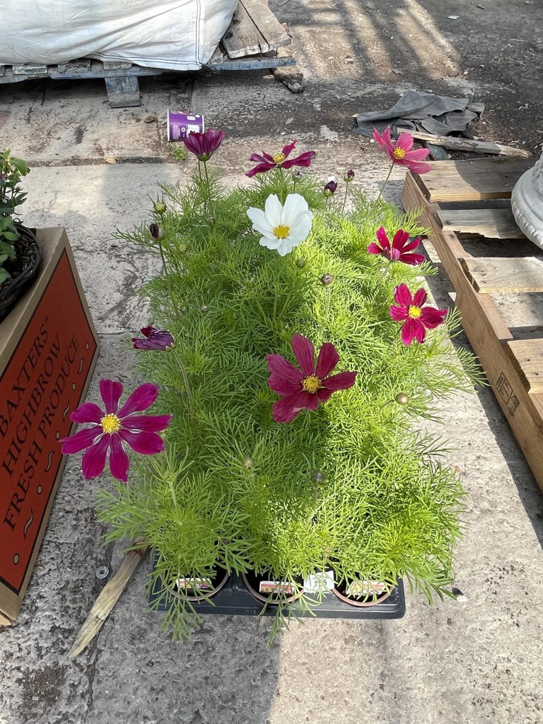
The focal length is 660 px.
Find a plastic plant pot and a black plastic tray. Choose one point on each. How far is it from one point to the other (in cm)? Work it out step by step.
Plastic plant pot: pixel (273, 590), depth ≈ 76.7 cm
Black plastic tray: pixel (251, 606), depth ≈ 82.0 cm
Gap in the image plane ≈ 4.7 cm
Depth gap = 82.0 - 76.7 = 5.3 cm
Distance = sqrt(gap in the image plane^2 + depth gap^2) = sqrt(4.7^2 + 5.3^2) = 7.1 cm
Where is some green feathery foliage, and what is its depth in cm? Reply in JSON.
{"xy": [232, 399], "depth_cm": 83.3}
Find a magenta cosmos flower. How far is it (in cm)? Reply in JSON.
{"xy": [115, 430], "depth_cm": 61.3}
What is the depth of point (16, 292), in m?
0.901
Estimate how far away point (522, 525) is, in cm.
95.4
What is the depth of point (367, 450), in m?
0.805
